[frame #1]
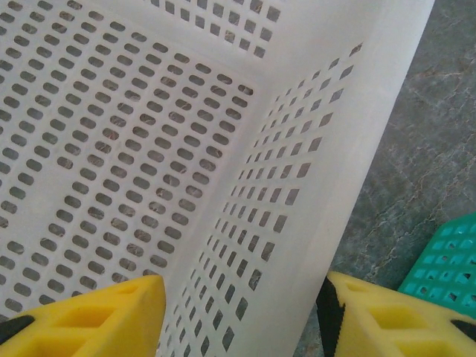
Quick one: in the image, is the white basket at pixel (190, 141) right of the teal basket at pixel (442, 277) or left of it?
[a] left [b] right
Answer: [a] left
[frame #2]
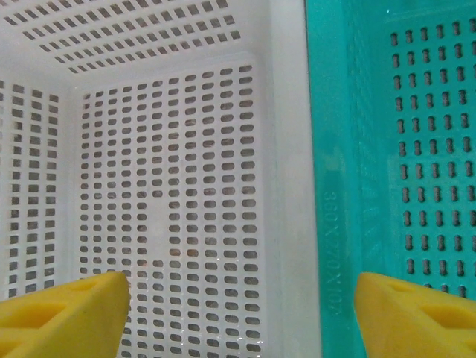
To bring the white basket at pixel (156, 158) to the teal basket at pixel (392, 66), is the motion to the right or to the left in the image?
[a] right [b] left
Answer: [a] right
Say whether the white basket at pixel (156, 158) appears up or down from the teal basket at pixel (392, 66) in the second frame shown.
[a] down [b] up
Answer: [a] down
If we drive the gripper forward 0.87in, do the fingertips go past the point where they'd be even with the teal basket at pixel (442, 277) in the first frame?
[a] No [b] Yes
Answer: [a] No
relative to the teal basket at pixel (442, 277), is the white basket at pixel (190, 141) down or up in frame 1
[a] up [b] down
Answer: [a] up
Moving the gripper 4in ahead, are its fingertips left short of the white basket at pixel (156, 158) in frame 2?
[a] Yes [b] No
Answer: [a] Yes
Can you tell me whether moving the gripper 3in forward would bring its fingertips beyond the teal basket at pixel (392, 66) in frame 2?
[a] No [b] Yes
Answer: [a] No
